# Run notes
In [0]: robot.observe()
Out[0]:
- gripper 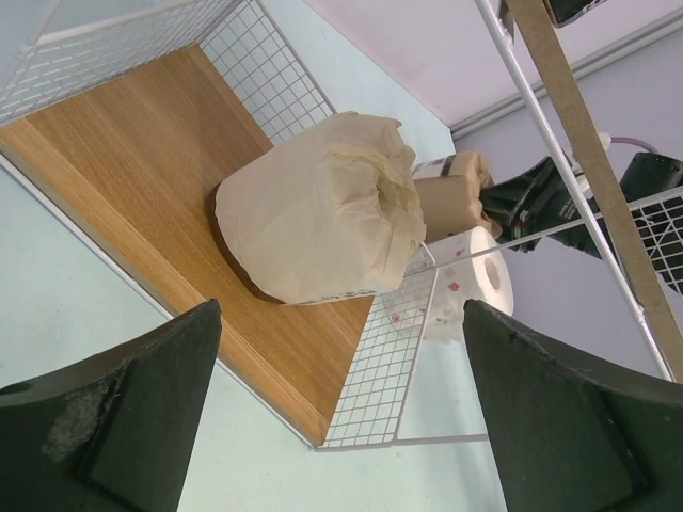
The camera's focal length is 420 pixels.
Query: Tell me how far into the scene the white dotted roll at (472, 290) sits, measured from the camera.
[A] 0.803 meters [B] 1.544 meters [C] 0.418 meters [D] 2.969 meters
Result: [C] 0.418 meters
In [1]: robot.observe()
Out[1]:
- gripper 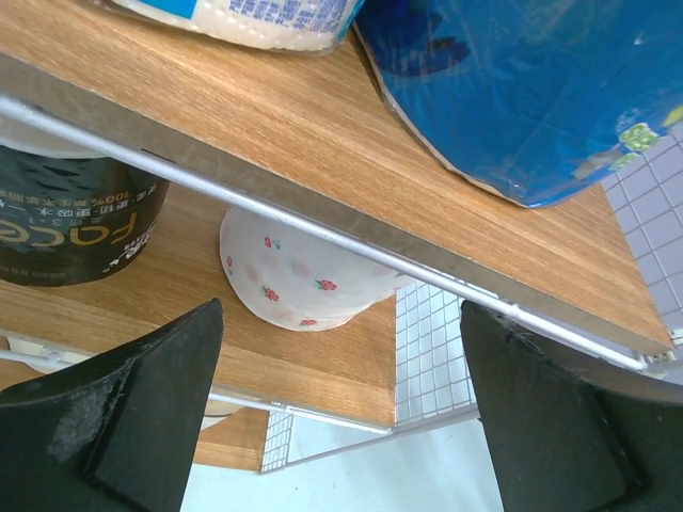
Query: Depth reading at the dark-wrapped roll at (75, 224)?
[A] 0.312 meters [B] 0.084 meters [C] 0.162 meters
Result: [C] 0.162 meters
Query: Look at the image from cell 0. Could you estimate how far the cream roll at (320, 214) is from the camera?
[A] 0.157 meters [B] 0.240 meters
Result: [B] 0.240 meters
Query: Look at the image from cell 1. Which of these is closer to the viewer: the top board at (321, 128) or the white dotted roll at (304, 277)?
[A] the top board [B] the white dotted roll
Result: [A] the top board
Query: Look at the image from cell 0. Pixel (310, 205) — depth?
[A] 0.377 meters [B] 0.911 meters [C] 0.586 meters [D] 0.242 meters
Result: [D] 0.242 meters
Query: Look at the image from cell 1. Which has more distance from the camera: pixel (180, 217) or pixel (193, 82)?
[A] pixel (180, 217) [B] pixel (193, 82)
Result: [A] pixel (180, 217)
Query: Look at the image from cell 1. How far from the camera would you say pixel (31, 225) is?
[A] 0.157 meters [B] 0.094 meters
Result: [A] 0.157 meters
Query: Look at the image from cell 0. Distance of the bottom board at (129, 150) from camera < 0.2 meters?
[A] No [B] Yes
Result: [A] No
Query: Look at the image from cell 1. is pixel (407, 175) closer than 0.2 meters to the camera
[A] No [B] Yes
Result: [B] Yes
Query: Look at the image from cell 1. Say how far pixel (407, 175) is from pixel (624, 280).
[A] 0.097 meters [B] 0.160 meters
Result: [A] 0.097 meters
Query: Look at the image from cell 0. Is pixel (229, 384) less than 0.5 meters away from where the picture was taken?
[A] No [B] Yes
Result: [B] Yes
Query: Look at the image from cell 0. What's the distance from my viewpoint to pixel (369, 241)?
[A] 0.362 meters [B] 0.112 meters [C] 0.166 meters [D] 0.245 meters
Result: [D] 0.245 meters
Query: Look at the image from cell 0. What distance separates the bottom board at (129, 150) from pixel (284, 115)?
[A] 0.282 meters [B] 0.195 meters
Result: [B] 0.195 meters
